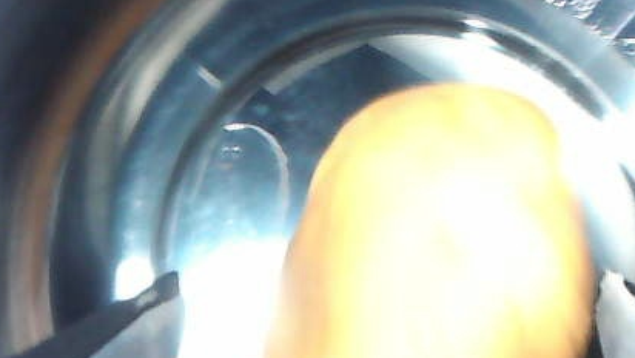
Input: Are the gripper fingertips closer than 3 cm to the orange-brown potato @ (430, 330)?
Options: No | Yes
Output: Yes
